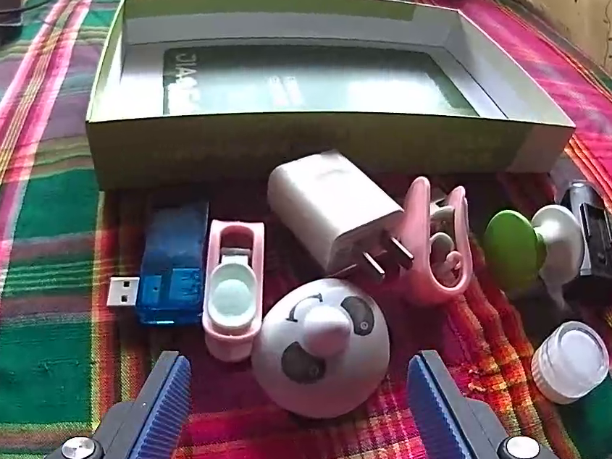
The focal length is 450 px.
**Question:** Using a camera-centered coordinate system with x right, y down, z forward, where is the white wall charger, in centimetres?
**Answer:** (1.2, -1.1, 14.4)

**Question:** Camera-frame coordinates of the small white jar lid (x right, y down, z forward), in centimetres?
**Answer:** (9.7, 4.1, 13.3)

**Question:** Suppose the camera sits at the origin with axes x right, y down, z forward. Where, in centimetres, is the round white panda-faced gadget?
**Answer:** (0.8, 3.2, 12.4)

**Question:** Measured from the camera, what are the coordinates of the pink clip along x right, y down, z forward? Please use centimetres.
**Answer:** (5.1, -0.1, 15.7)

